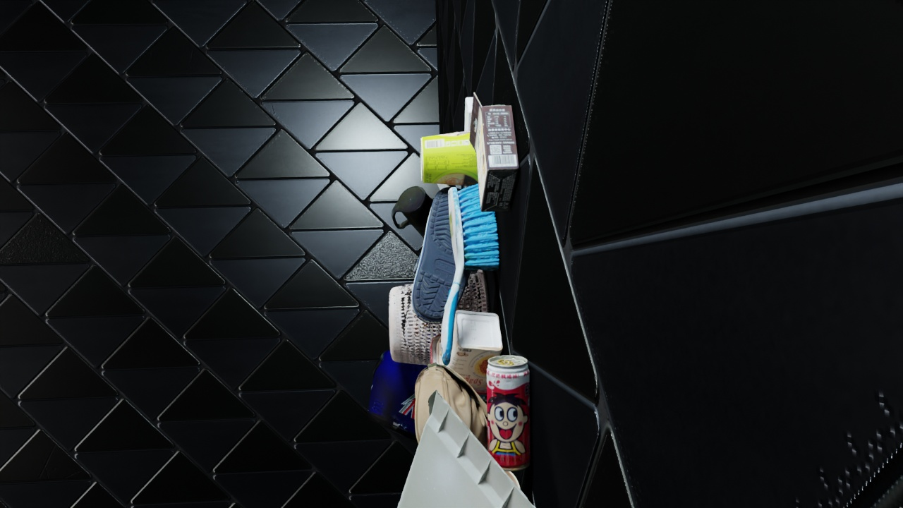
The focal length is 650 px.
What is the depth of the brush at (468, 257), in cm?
104.4
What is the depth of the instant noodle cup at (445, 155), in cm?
114.2
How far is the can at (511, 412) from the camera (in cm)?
80.6
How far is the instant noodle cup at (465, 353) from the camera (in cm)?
109.8
